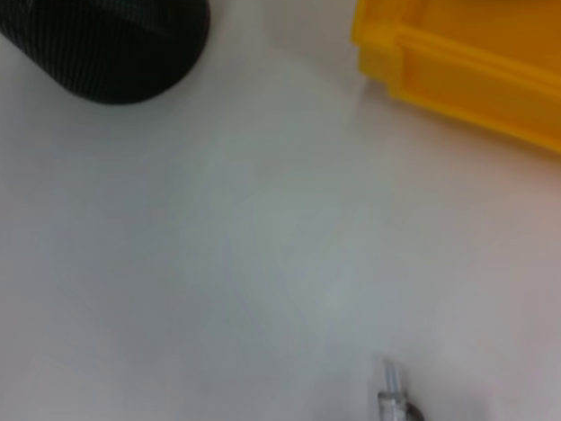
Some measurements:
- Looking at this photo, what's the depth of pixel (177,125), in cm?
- 23.4 centimeters
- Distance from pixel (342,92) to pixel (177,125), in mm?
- 71 millimeters
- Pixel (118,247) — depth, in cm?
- 22.5 centimeters
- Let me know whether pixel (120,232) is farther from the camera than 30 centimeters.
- no
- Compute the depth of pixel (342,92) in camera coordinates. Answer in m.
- 0.229 meters
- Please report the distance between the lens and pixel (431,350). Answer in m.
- 0.204 meters
